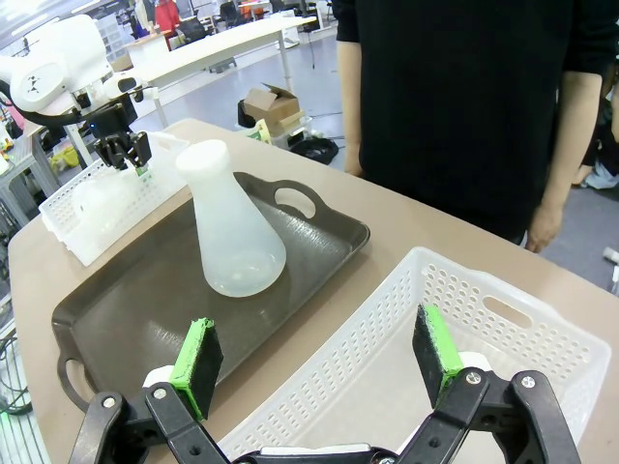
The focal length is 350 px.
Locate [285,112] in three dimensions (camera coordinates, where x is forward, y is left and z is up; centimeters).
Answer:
(219.5, 16.5, 84.8)

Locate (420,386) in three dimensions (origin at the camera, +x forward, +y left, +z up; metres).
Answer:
(0.297, -0.102, -0.134)

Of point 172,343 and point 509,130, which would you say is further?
point 509,130

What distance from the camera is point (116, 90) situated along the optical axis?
482 mm

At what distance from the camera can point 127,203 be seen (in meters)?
0.54

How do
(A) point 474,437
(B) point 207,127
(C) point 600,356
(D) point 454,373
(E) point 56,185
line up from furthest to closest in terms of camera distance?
(E) point 56,185
(B) point 207,127
(A) point 474,437
(C) point 600,356
(D) point 454,373

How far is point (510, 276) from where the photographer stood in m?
0.36

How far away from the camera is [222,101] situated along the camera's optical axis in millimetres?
3409

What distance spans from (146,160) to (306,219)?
31.6 cm

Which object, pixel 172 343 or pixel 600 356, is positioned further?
pixel 172 343

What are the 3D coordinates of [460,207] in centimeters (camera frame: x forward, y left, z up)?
(51.8, -23.6, 5.4)

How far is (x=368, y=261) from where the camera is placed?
1.378 feet

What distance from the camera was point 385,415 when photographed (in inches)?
11.20

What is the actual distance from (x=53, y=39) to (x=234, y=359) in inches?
21.06

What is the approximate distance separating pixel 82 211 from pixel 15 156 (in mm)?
2010

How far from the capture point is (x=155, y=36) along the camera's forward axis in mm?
4226

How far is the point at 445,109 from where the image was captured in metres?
0.43

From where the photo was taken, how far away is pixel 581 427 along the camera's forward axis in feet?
0.56

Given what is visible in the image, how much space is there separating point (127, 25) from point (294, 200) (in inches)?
268.84

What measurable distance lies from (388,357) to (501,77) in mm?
363

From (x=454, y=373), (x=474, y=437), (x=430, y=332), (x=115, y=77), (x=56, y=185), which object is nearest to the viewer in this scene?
(x=454, y=373)

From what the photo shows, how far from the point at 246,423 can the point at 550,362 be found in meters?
0.27
